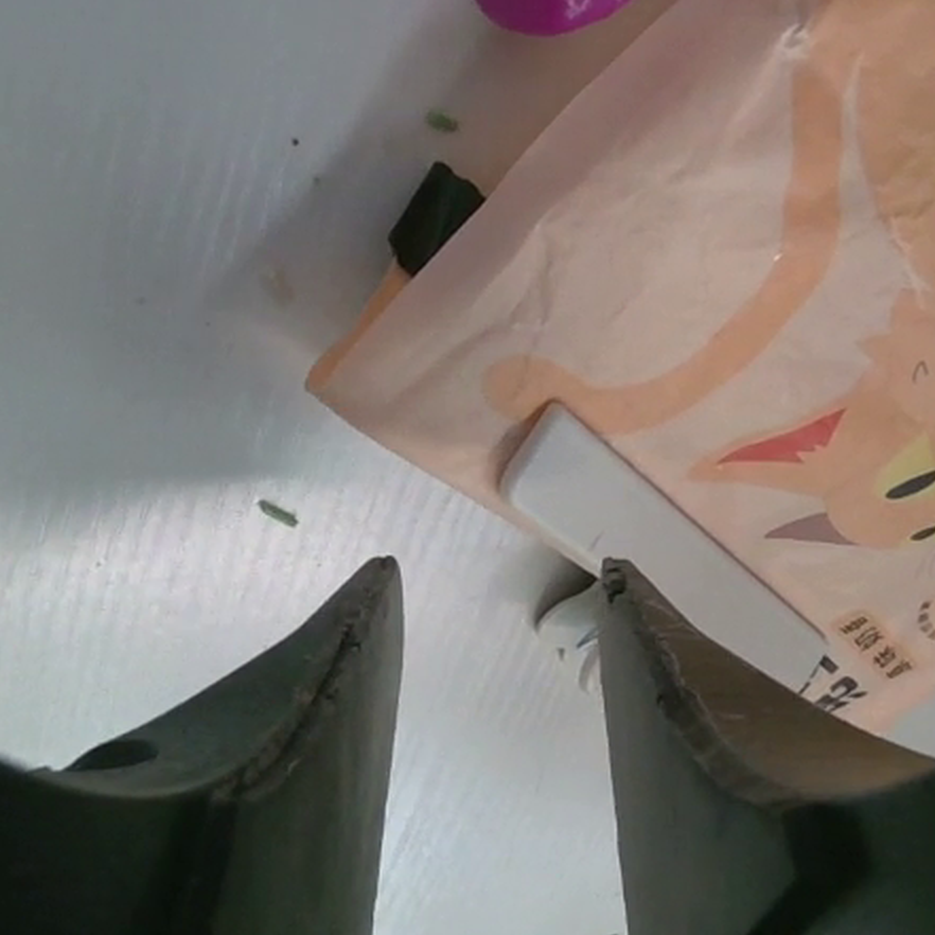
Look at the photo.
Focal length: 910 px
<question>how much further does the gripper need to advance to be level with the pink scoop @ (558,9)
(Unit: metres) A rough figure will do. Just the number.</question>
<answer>0.05</answer>
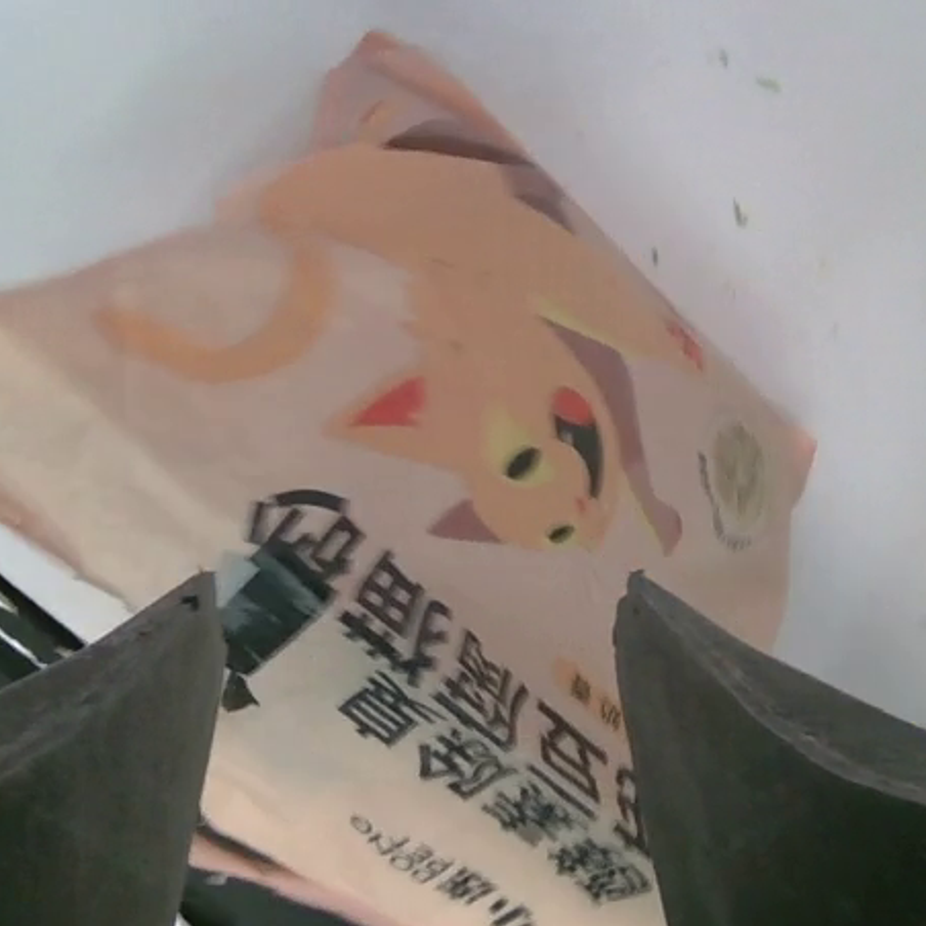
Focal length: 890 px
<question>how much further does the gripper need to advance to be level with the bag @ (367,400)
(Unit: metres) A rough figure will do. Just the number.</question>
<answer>0.08</answer>
